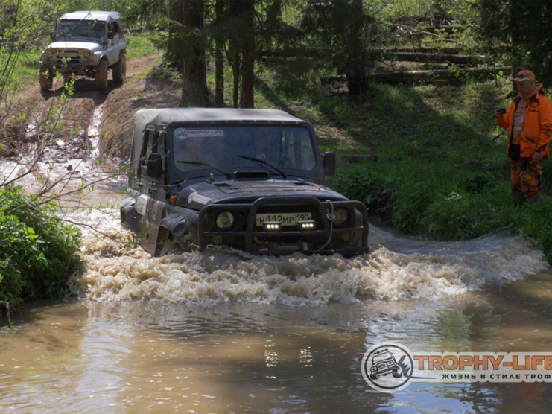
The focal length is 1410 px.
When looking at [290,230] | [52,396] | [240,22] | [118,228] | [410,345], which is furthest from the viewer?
[240,22]

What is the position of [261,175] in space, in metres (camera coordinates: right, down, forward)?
(-0.15, -0.34, 15.08)

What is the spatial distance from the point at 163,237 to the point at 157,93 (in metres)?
26.2

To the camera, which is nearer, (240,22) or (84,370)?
(84,370)

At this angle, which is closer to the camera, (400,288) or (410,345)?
(410,345)

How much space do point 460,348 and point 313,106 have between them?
101 ft

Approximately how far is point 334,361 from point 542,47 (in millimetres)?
16677

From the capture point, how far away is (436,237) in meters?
20.4

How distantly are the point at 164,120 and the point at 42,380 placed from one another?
686cm

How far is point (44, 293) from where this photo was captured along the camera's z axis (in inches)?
545

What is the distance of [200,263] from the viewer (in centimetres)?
1383

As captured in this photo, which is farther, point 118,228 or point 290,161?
point 118,228

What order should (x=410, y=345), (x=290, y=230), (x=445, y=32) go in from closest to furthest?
(x=410, y=345) < (x=290, y=230) < (x=445, y=32)

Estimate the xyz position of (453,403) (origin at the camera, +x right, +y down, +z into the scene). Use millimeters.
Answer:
(1070, 1190, 8490)

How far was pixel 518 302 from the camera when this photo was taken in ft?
46.0

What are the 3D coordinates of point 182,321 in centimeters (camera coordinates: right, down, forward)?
(-81, 99, 1222)

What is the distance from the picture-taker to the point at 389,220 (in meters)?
23.0

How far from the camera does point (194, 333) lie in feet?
37.7

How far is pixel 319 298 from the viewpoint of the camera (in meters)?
13.5

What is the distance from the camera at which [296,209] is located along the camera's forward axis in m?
13.9

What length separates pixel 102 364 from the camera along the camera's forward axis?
9.87 m

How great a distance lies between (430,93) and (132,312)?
31.3 meters

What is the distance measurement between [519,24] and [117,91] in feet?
62.0
